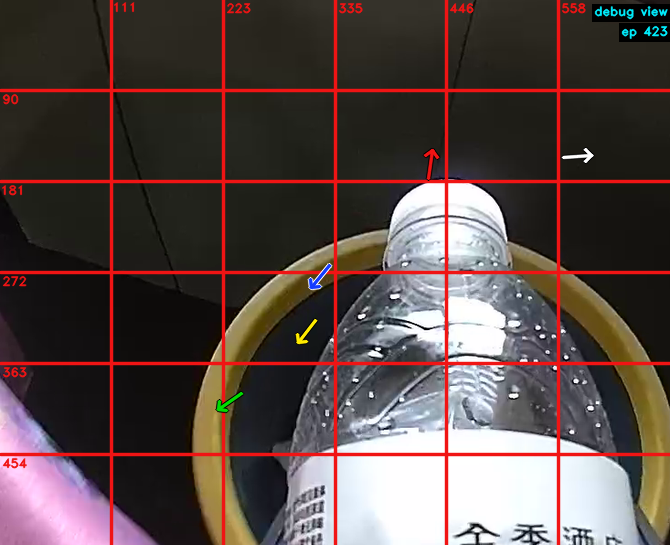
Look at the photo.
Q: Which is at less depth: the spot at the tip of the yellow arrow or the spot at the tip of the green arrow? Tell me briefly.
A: The nearer one is the spot at the tip of the green arrow.
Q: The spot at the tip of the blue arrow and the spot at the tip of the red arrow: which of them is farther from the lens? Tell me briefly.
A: The farther one is the spot at the tip of the red arrow.
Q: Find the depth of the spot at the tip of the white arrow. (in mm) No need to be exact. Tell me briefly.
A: About 460 millimetres from the camera.
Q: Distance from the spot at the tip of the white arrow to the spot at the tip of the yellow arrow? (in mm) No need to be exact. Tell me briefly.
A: roughly 328 millimetres
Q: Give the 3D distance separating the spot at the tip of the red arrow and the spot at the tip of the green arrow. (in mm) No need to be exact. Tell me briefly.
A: My estimate is 374 millimetres.
